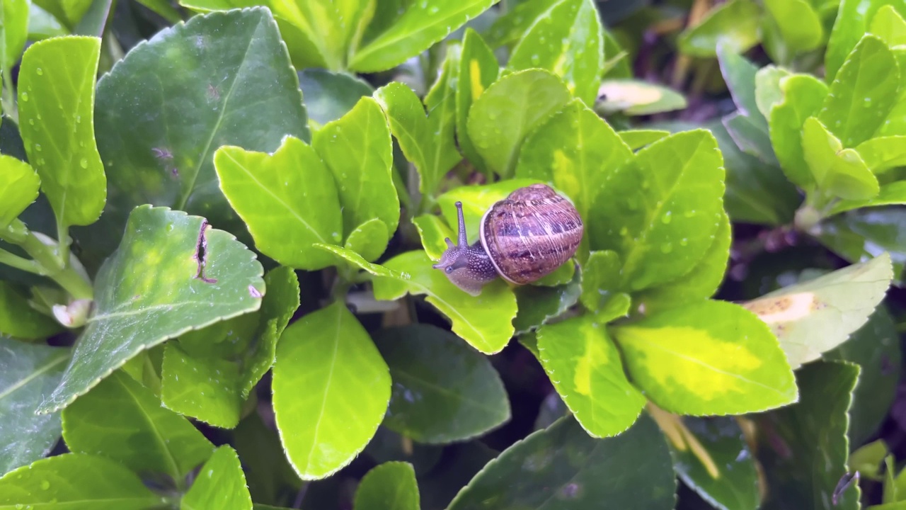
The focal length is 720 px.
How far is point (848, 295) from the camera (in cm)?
20.3
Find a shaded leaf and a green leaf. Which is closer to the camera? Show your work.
Shaded leaf: pixel (158, 293), depth ~ 15.7 cm
Green leaf: pixel (191, 116), depth ~ 18.1 cm
Depths: 15.7 < 18.1
Answer: shaded leaf
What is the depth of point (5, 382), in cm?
17.8
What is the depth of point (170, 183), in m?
0.185
